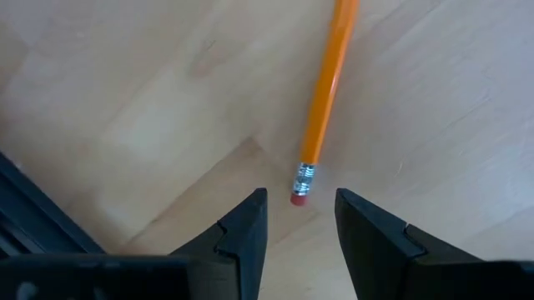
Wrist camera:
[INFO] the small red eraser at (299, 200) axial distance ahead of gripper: 0.3 inches
